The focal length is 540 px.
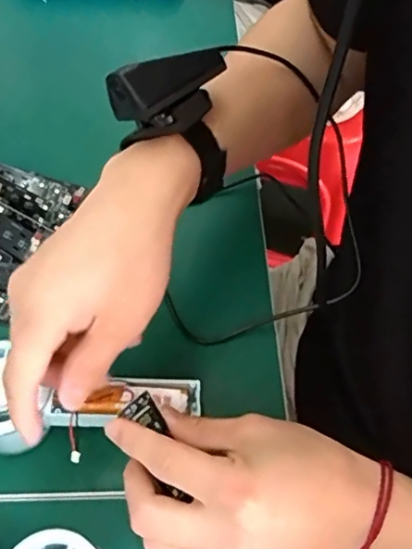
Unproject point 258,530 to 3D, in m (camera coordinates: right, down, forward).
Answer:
(0.025, 0.123, 0.265)

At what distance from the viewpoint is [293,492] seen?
27.3 centimetres

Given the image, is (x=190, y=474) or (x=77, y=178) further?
(x=77, y=178)

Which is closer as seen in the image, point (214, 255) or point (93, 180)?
point (214, 255)

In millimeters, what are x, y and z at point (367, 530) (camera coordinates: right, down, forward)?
(81, 129, 281)

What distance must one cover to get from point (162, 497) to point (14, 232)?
25.2 centimetres

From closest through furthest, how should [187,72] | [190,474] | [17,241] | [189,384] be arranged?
[190,474], [187,72], [189,384], [17,241]

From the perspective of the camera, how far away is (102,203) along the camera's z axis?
288 millimetres

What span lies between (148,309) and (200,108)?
0.122 metres

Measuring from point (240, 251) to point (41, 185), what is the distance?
18.7 centimetres

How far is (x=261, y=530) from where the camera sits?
26.6 centimetres

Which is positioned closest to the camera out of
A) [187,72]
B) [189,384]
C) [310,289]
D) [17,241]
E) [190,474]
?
[190,474]

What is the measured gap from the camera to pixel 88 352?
11.32 inches

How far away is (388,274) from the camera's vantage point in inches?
13.37

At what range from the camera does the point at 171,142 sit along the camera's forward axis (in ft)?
1.017

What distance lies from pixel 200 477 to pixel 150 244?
12.0 centimetres

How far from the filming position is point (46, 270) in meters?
0.276

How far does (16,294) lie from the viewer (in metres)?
0.275

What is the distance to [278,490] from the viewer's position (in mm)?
270

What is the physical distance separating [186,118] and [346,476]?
0.213 meters

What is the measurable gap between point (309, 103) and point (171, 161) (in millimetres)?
141

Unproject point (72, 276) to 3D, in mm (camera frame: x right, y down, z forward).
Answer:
(-69, 1, 274)

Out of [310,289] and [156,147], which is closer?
[156,147]
